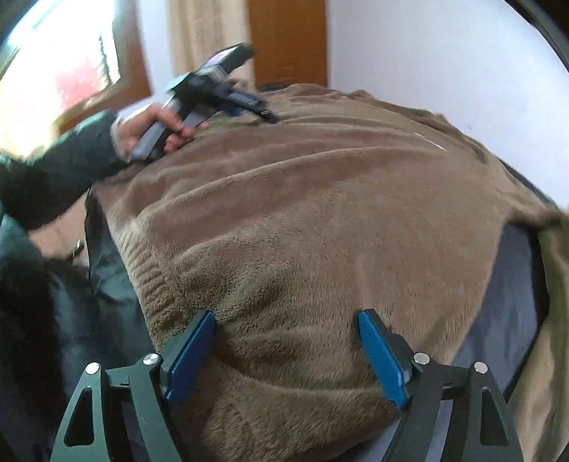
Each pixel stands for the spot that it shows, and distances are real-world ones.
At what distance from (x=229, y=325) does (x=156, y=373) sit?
0.054 meters

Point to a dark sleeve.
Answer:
(52, 175)

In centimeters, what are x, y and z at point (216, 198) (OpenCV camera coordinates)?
(-5.4, -2.7, 17.4)

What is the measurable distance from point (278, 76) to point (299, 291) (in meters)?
1.771

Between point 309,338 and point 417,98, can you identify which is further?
point 417,98

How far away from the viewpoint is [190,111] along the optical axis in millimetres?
274

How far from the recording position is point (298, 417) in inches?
3.13

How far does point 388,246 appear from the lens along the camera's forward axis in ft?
0.510

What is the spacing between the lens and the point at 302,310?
0.390ft

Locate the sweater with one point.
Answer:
(319, 214)

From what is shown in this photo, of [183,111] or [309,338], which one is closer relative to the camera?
[309,338]

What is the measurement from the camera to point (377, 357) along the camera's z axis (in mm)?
83

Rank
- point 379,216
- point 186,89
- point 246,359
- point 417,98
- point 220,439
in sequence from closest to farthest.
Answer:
1. point 220,439
2. point 246,359
3. point 379,216
4. point 186,89
5. point 417,98

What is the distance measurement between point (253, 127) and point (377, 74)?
1.701m

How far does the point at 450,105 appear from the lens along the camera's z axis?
1.039 meters

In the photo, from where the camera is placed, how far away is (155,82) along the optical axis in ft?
3.077

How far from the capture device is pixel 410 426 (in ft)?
0.121

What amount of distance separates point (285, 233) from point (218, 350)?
0.294ft

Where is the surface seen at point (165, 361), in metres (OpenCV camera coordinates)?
(-0.047, 0.050, 0.068)
